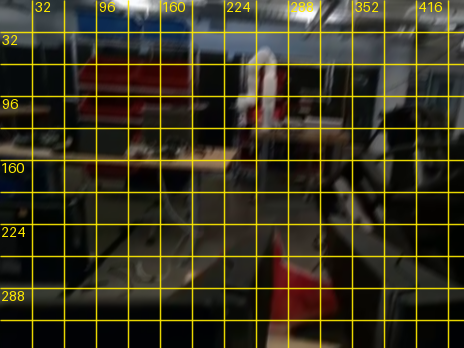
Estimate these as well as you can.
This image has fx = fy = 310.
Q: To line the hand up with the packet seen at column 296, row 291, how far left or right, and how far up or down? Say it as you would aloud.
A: Zero centimetres right and four centimetres down
